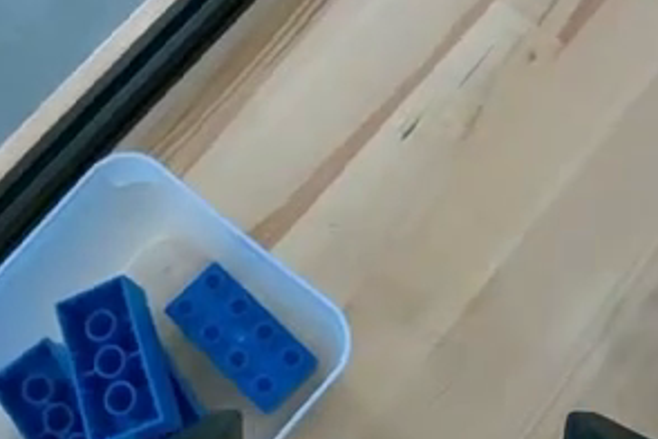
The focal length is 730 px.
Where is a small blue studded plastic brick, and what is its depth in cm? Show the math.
Pixel: (108, 328)
Opposite edges: (74, 377), (163, 356)
Apparent size = √((163 − 74)² + (377 − 356)²) = 91 px
Real size ≈ 3.7 cm
Distance from the camera = focal length × real size ÷ apparent size = 730 × 3.7 ÷ 91 = 29.7 cm
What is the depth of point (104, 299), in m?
0.301
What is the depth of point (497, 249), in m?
0.345
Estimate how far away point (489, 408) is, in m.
0.330
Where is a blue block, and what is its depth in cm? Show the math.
Pixel: (233, 328)
Opposite edges: (189, 285), (295, 391)
Apparent size = √((295 − 189)² + (391 − 285)²) = 150 px
Real size ≈ 6.6 cm
Distance from the camera = focal length × real size ÷ apparent size = 730 × 6.6 ÷ 150 = 32.1 cm
